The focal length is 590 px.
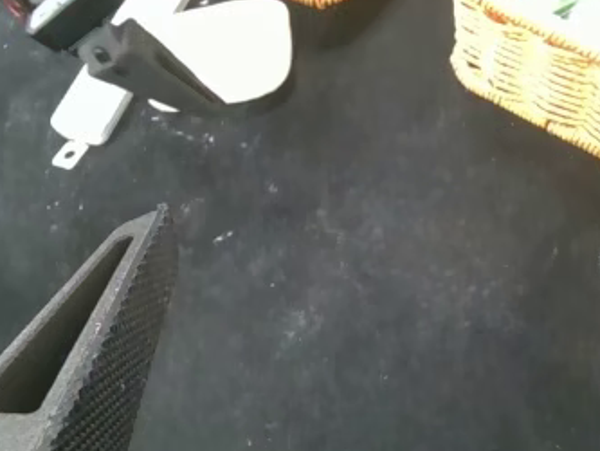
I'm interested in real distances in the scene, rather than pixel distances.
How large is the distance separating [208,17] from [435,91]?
14.5cm

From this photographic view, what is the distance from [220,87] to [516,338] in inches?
8.55

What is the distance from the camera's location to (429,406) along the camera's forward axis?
0.787 feet

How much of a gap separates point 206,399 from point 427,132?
17.2cm

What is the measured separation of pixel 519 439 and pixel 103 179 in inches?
10.43

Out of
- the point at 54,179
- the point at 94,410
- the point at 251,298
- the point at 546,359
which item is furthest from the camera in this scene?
the point at 54,179

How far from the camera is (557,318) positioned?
24.1 centimetres

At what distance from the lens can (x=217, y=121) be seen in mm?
348

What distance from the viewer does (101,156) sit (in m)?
0.363

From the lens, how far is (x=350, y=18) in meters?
0.353

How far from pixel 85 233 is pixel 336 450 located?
188 millimetres

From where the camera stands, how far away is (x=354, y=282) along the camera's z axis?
277mm

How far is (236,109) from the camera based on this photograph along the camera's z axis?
348 mm

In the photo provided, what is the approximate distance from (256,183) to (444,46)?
0.128 meters

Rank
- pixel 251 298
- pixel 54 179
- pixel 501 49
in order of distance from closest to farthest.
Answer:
pixel 501 49
pixel 251 298
pixel 54 179

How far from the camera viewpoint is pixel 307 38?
1.168ft

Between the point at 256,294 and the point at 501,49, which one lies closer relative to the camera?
the point at 501,49

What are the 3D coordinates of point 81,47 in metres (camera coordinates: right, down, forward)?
(-0.096, -0.079, 0.273)

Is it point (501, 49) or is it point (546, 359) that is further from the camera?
point (501, 49)

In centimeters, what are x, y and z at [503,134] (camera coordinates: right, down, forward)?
(10.2, -4.5, 28.9)

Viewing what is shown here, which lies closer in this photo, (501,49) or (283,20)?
(501,49)

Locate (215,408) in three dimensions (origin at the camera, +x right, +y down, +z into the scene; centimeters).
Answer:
(-3.9, 8.4, 26.9)

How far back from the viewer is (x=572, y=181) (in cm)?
26.7
